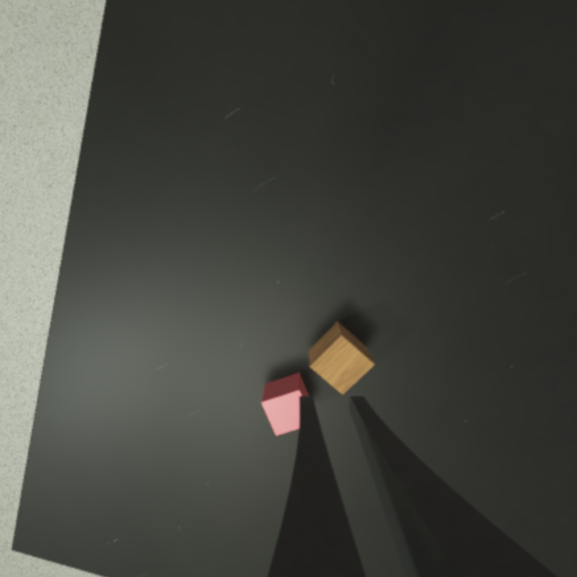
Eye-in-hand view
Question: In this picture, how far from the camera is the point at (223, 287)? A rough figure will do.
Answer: 34cm from the camera.

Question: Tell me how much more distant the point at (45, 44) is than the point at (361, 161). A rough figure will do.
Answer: 65cm behind.

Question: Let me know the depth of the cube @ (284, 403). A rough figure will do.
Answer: Its depth is about 32cm.

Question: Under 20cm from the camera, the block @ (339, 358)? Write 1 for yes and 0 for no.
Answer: 0

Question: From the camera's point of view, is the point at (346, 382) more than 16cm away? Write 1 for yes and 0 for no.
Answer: 1

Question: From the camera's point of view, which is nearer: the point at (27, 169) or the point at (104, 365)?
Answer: Should be the point at (104, 365).

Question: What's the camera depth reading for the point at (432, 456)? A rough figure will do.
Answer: Looks like 37cm.

